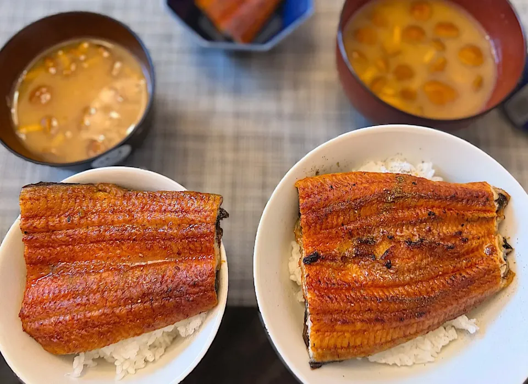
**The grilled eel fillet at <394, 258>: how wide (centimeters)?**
around 10.3 cm

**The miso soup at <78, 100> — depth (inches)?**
around 19.1 in

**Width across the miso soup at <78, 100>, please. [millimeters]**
around 98 mm

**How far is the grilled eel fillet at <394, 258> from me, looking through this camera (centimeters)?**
around 40.8 cm

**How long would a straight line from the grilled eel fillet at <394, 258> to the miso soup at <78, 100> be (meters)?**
around 0.244 m

